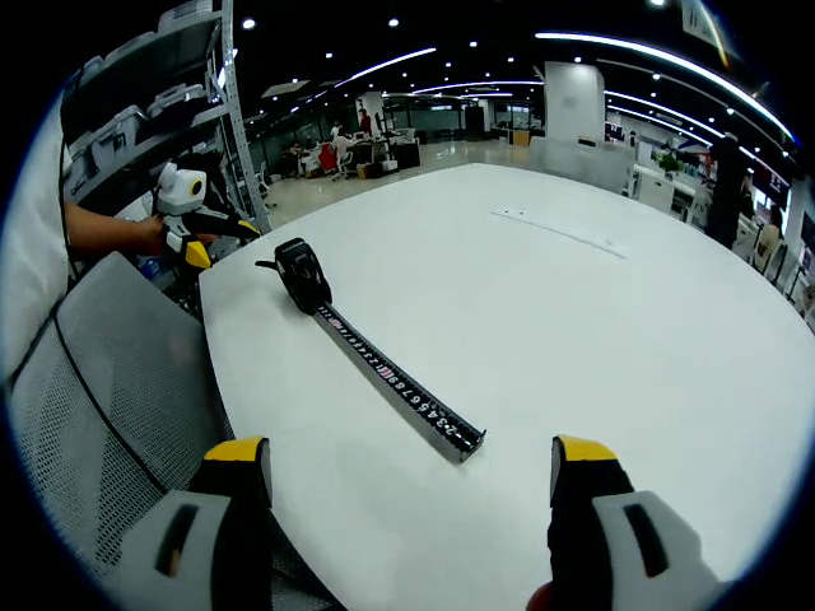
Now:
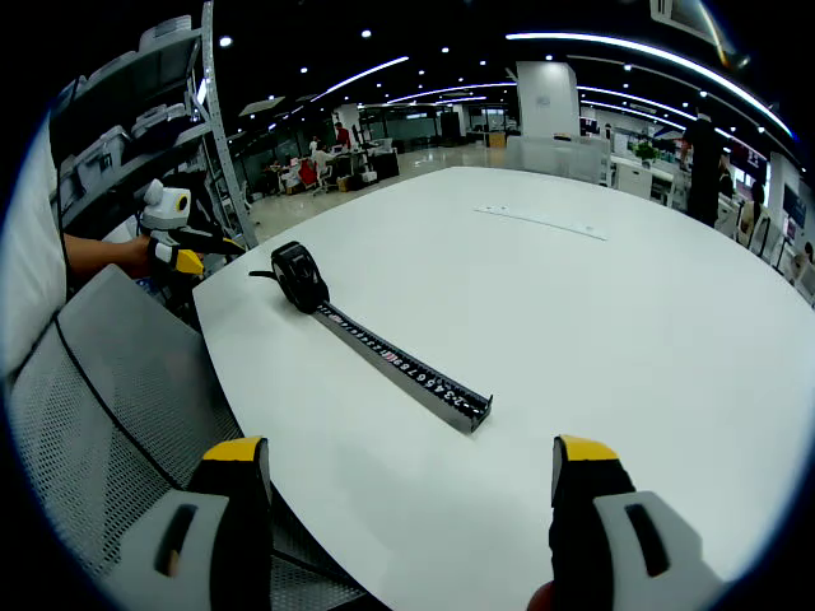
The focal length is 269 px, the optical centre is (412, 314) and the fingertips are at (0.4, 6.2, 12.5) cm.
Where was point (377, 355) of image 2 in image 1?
[373, 370]
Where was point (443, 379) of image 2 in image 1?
[438, 405]
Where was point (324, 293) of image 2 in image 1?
[326, 294]
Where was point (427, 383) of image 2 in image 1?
[420, 407]
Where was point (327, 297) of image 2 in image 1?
[329, 298]
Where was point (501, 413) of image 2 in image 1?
[493, 445]
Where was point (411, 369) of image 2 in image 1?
[406, 389]
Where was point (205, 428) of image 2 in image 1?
[200, 429]
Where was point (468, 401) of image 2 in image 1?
[461, 431]
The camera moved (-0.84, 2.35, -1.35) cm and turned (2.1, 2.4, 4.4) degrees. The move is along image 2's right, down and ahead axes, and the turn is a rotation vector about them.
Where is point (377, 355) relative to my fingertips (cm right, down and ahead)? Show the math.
Same point in image 1: (373, 370)
Lens distortion: small
Corrected for the turn = (373, 370) rotated by (-2.1, -2.4, -4.4) degrees = (366, 384)
Disparity in y = 384 − 355 = 29 px
Pixels from centre = 384 − 314 = 70 px
Depth = (focal length × move down − pixels from centre × move ahead) / disparity = (269 × 2.35 − 70 × (-1.35)) / 29 = (632.15 − (-94.5)) / 29 = 726.65 / 29 = 25.1 cm
Right of the camera = (x − centre x) × depth / focal length = (377 − 412) × 25.1 / 269 = -3.3 cm
Down from the camera = (y − centre y) × depth / focal length = (355 − 314) × 25.1 / 269 = 3.8 cm
From the fingertips = (right, down, depth) − fingertips = (-3.3, 3.8, 25.1) − (0.4, 6.2, 12.5) = (-3.7, -2.4, 12.6) cm
If I closed now, would that point be between the fingertips? no
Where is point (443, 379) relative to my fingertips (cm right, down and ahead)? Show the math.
Same point in image 1: (438, 405)
Lens distortion: small
Corrected for the turn = (438, 405) rotated by (-2.1, -2.4, -4.4) degrees = (434, 414)
Disparity in y = 414 − 379 = 35 px
Pixels from centre = 414 − 314 = 100 px
Depth = (focal length × move down − pixels from centre × move ahead) / disparity = (269 × 2.35 − 100 × (-1.35)) / 35 = (632.15 − (-135)) / 35 = 767.15 / 35 = 21.9 cm
Right of the camera ≈ 2.6 cm
Down from the camera ≈ 5.5 cm
From the fingertips = (right, down, depth) − fingertips = (2.6, 5.5, 21.9) − (0.4, 6.2, 12.5) = (2.2, -0.7, 9.4) cm
If I closed now, would that point be between the fingertips? no
